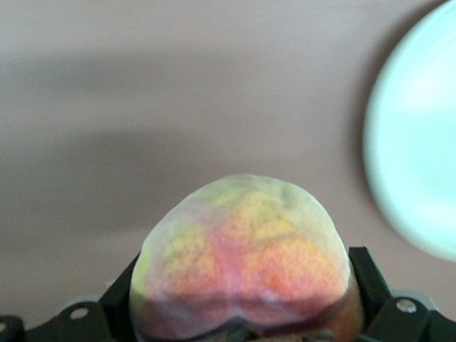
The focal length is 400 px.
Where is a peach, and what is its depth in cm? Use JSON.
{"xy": [248, 252], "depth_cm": 10.9}
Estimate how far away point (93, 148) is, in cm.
29.3
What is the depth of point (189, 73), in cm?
29.1
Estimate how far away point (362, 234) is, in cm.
33.0
